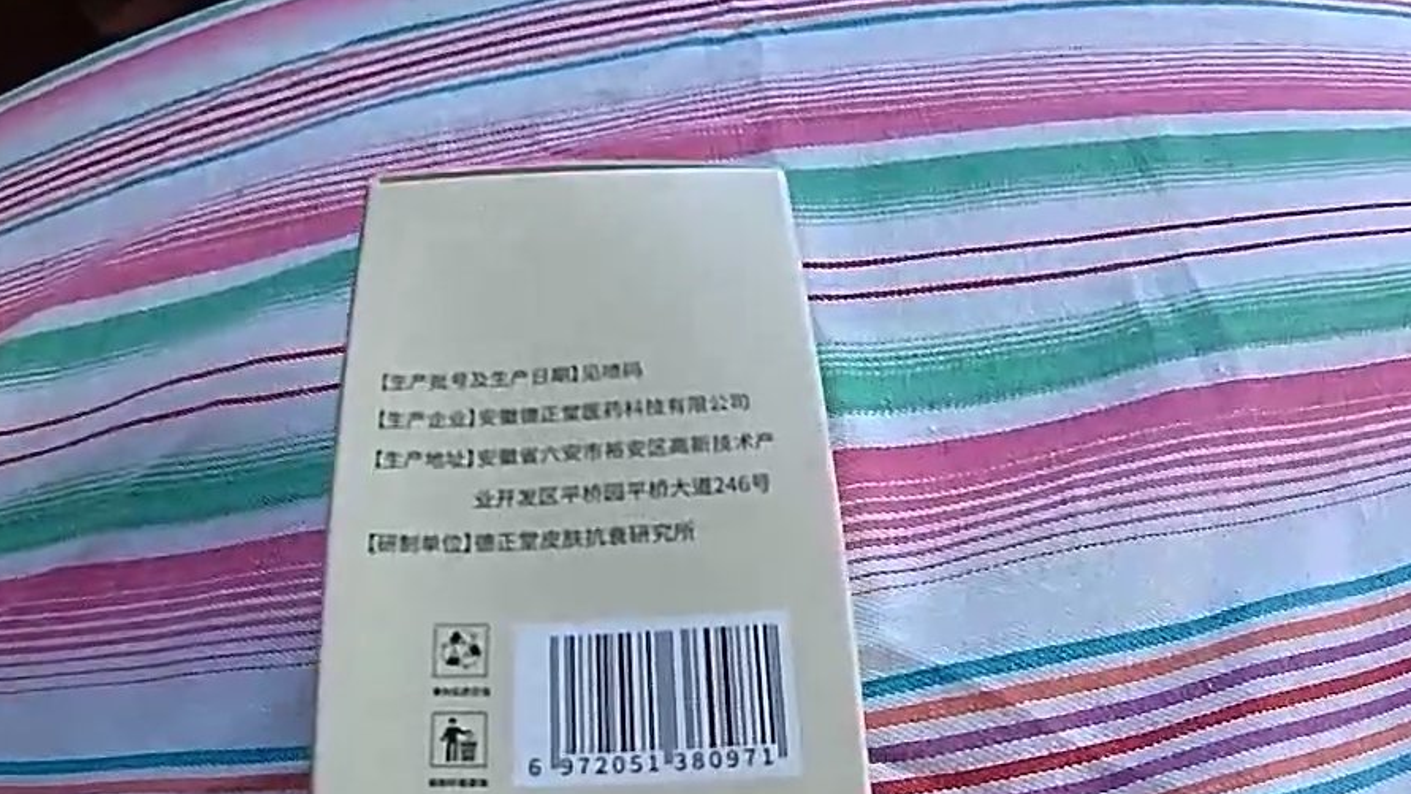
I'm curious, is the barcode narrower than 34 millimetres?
yep
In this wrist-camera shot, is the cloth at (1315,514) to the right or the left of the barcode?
right
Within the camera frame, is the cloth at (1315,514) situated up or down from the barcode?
up
